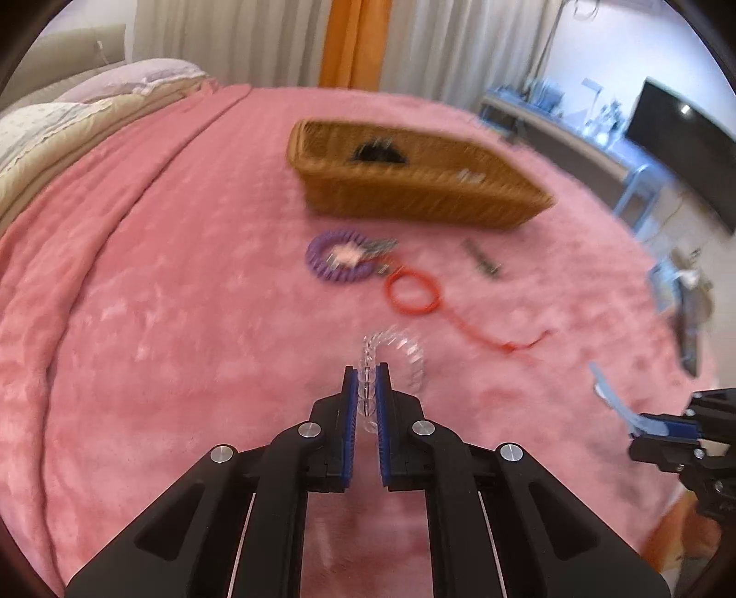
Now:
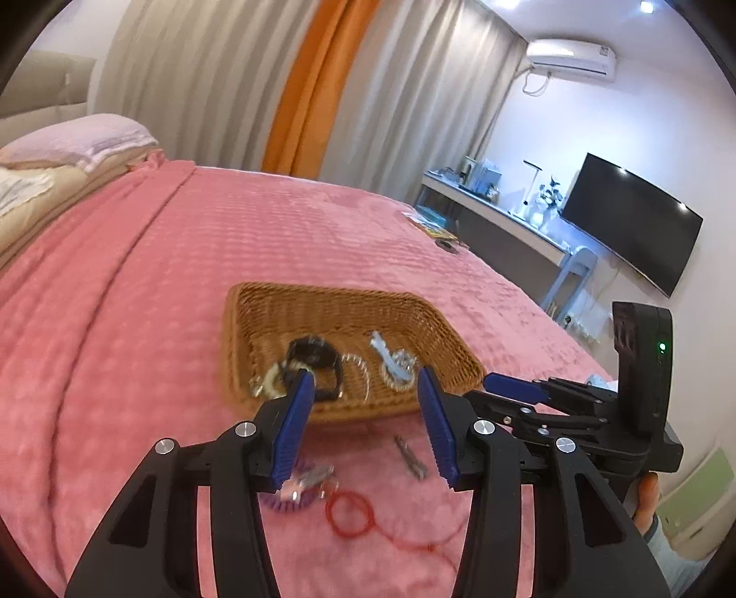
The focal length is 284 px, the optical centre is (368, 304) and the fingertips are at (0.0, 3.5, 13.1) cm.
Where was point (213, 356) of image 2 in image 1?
[278, 177]
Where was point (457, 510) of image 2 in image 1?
[537, 318]
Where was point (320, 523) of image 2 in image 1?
[377, 297]
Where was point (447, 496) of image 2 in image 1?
[526, 301]
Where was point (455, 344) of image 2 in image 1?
[520, 178]
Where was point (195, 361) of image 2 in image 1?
[261, 182]
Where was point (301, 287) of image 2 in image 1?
[365, 125]
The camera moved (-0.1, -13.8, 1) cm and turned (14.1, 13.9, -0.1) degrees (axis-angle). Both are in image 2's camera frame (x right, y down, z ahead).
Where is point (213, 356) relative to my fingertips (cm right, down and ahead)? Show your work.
In image 1: (278, 177)
Lens distortion: too large to triangulate
Estimated depth ≈ 28.5 cm
Right of the camera ≈ -17.6 cm
Down from the camera ≈ 5.8 cm
From the fingertips = (right, down, depth) − fingertips = (-17.6, 5.8, 28.5) − (0.0, 3.5, 13.1) = (-17.6, 2.3, 15.4) cm
Between the fingers? no
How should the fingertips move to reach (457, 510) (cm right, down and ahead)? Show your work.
In image 1: (537, 318)
Lens distortion: too large to triangulate
Estimated depth ≈ 21.6 cm
Right of the camera ≈ 8.8 cm
Down from the camera ≈ 20.3 cm
From the fingertips = (right, down, depth) − fingertips = (8.8, 20.3, 21.6) − (0.0, 3.5, 13.1) = (8.8, 16.8, 8.5) cm
Between the fingers? no
